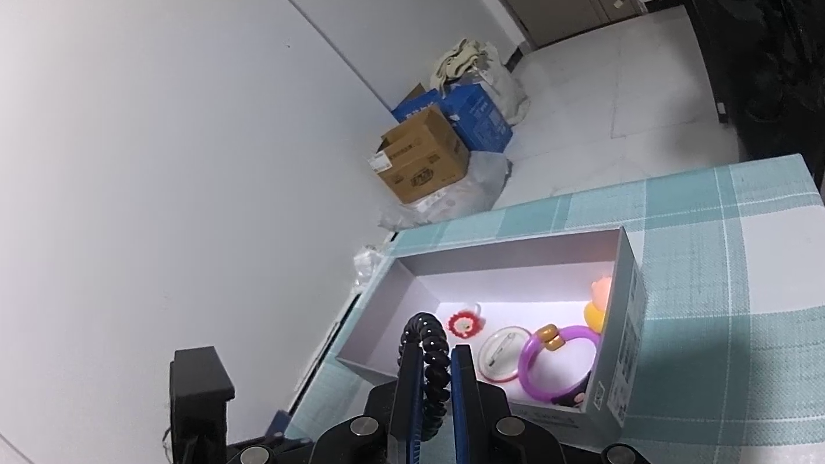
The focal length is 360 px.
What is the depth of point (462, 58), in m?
1.261
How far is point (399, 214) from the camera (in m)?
1.245
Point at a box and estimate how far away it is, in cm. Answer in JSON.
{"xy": [420, 157], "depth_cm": 112.1}
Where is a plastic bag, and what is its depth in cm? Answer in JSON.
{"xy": [475, 194], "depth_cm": 111.9}
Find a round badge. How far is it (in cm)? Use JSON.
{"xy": [497, 360], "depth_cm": 23.0}
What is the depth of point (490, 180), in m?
1.160
